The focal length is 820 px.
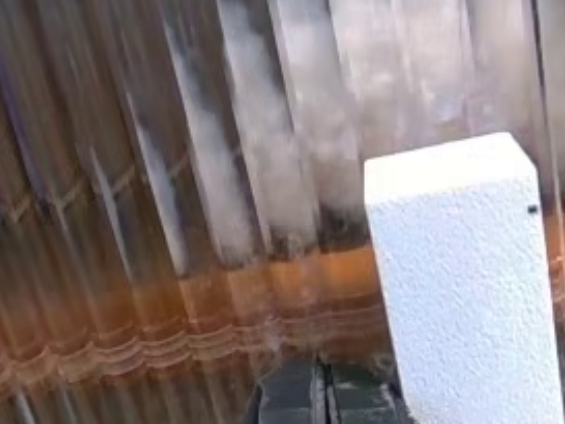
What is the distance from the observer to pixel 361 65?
11.6cm

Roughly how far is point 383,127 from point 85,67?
4.6 centimetres

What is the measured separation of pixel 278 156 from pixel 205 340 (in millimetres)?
34

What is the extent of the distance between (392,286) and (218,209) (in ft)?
0.117

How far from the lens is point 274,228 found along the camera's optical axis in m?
0.124

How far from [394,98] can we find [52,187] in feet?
0.185

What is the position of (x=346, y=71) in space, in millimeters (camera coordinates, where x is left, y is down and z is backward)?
(-9, -19, -116)

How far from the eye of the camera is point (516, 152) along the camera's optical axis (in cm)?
10.3

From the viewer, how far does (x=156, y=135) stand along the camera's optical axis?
12.6 centimetres

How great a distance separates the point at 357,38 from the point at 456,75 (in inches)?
0.56

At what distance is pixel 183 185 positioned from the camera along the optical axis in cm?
12.7

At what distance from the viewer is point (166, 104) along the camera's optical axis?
0.125m

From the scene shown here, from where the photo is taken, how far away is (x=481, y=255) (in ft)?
0.322

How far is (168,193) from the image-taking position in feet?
0.420

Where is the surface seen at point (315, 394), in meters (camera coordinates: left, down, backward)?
(-0.004, 0.022, -0.097)

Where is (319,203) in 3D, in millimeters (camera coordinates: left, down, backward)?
(-5, -1, -121)

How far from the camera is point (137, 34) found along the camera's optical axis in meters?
0.123
